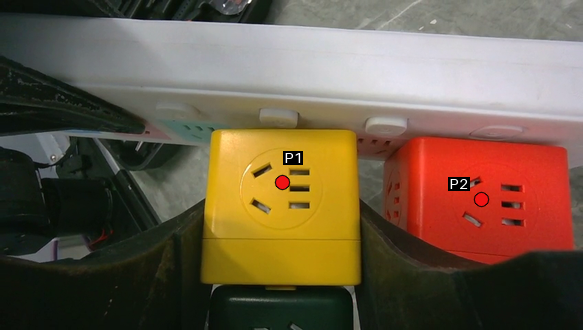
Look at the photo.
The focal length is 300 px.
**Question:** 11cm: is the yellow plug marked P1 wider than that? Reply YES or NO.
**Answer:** NO

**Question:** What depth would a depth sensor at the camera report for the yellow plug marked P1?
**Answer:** around 11.2cm

